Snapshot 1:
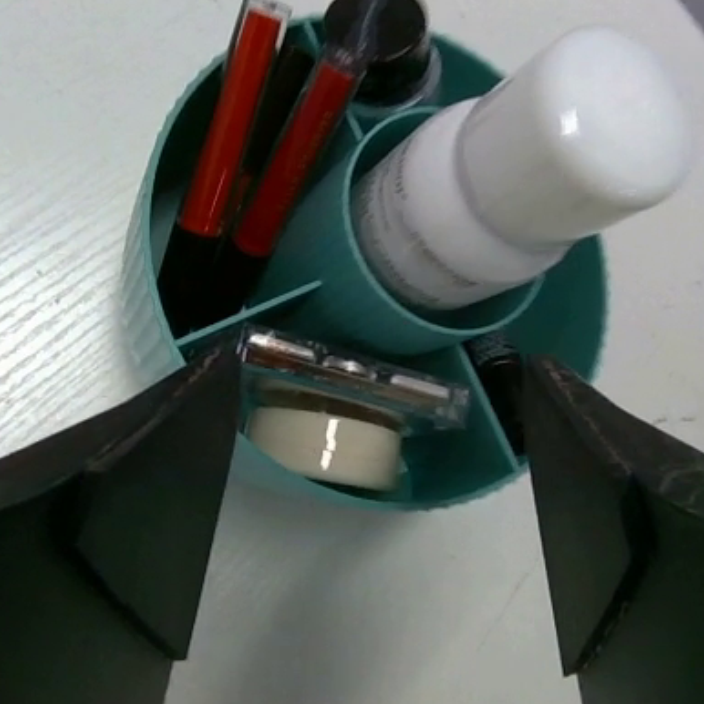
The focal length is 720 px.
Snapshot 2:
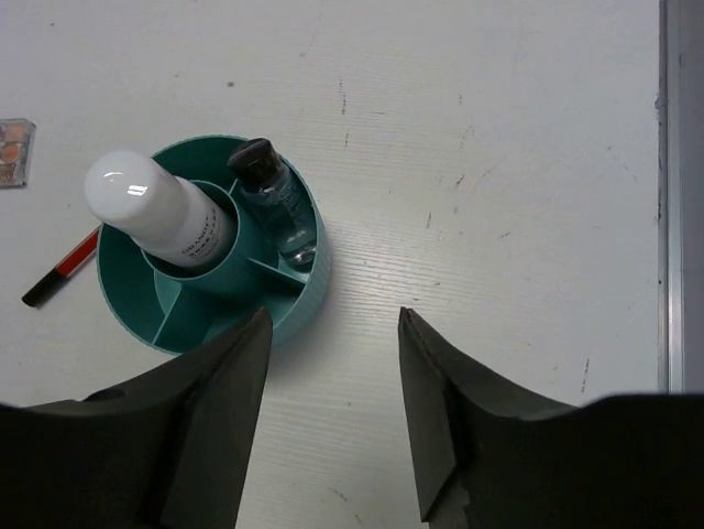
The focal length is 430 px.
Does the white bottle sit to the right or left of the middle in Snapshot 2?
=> Left
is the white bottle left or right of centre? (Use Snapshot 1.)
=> Right
